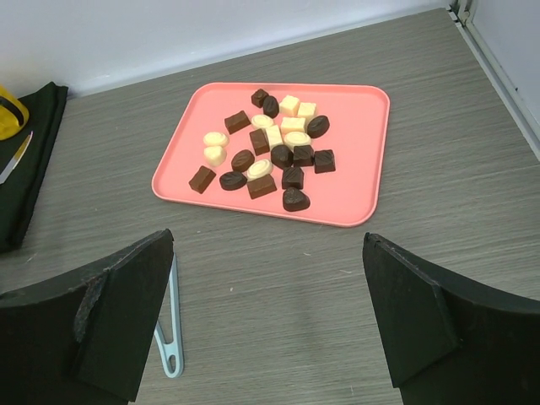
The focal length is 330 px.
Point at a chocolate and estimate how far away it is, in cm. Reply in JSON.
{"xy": [203, 177], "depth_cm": 44.3}
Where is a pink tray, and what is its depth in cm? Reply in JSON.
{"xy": [343, 194], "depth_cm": 40.3}
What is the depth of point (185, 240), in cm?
42.0
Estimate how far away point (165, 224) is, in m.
0.438
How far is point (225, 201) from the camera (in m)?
0.434
